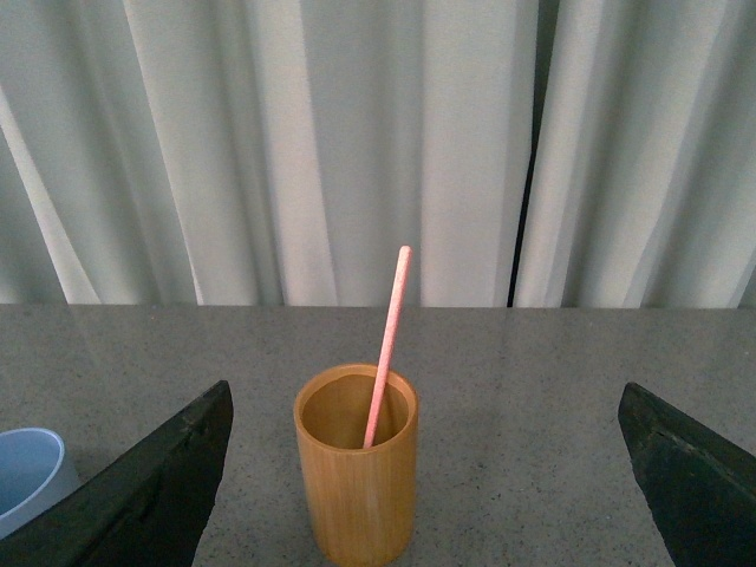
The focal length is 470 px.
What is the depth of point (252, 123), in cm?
57.4
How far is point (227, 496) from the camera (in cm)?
39.3
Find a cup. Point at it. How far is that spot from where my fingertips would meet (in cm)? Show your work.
Where the fingertips would meet: at (415, 395), depth ≈ 10.0 cm
Cup: at (360, 489), depth ≈ 28.8 cm
Ahead = object depth - fingertip depth = 28.8 - 10.0 = 18.8 cm
Right of the fingertips ≈ -1.9 cm
Down from the fingertips ≈ 10.1 cm
Distance = √(ahead² + right² + down²) = √(18.8² + (-1.9)² + 10.1²) = 21.4 cm
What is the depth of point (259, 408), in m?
0.485
